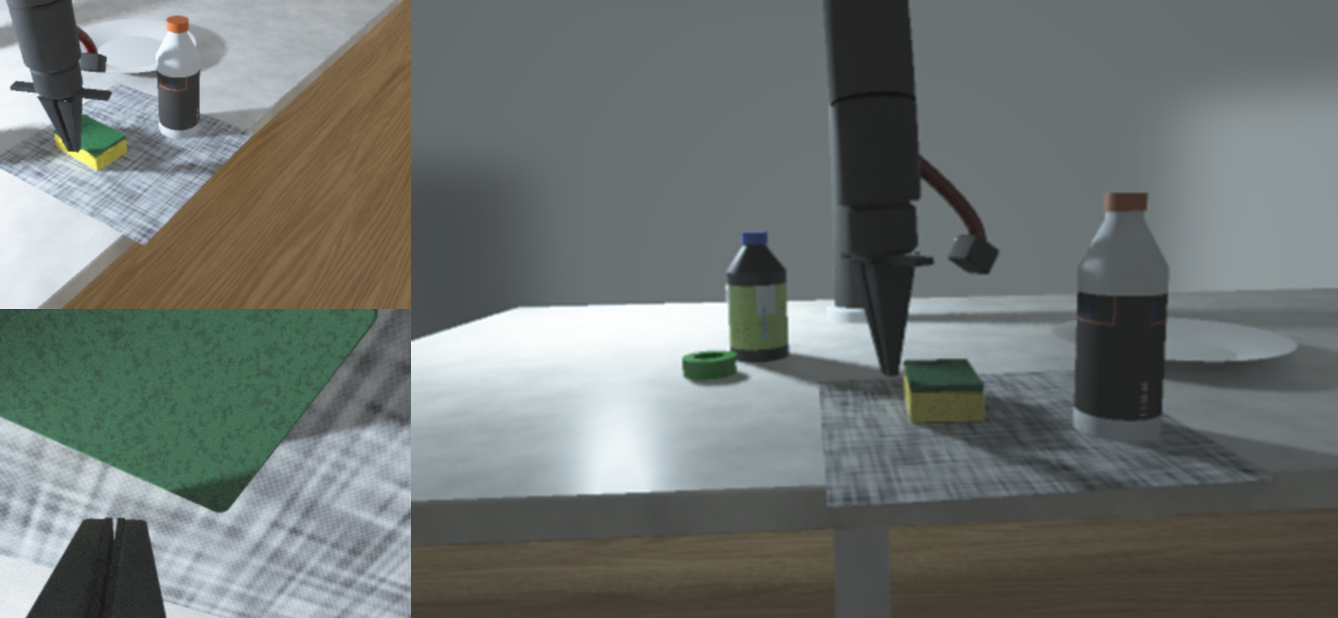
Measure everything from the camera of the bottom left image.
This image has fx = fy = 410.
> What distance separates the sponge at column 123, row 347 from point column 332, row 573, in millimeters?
128 mm.
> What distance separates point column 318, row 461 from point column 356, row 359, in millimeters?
34 mm.
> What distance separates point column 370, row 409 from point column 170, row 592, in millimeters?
100 mm.
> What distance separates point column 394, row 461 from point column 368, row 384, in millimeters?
31 mm.
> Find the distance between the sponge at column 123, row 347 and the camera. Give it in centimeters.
8 cm.
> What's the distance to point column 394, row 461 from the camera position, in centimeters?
14 cm.
